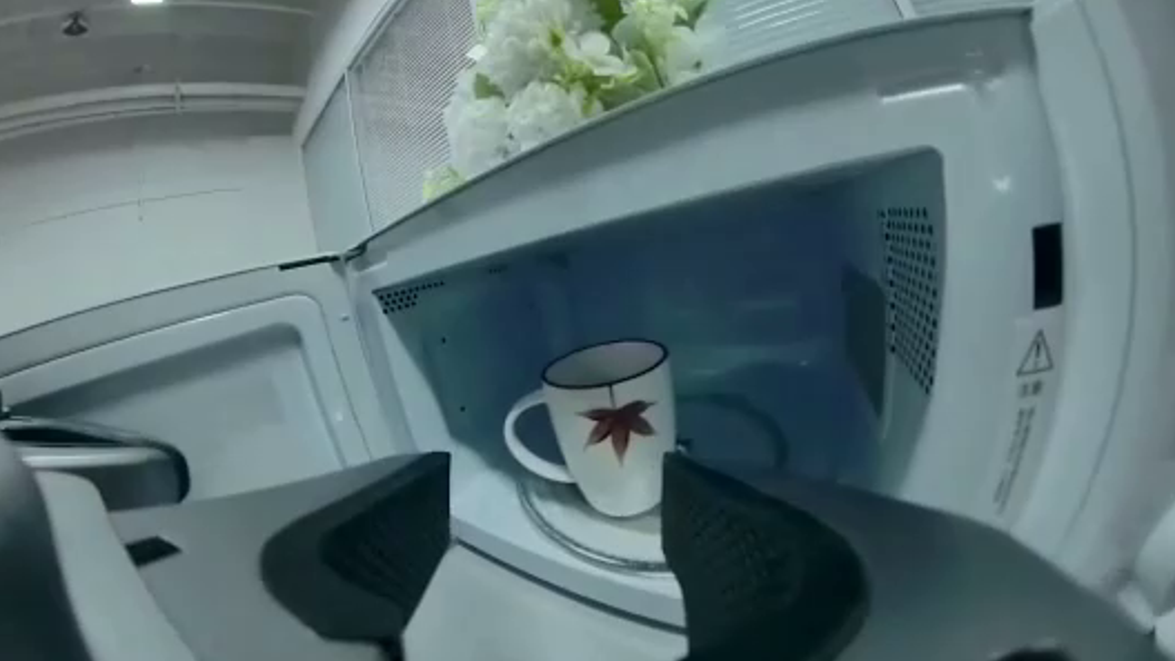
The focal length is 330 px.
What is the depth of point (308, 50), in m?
1.940
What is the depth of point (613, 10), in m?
0.111
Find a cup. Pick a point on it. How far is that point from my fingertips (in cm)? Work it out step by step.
Where the fingertips would meet: at (525, 450), depth ≈ 10.7 cm
Cup: at (608, 401), depth ≈ 16.1 cm
Forward = object depth - fingertip depth = 16.1 - 10.7 = 5.4 cm
Right of the fingertips ≈ 3.8 cm
Down from the fingertips ≈ 0.2 cm
Straight-line distance = sqrt(forward^2 + right^2 + down^2) = sqrt(5.4^2 + 3.8^2 + 0.2^2) = 6.6 cm
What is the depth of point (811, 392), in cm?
24.8
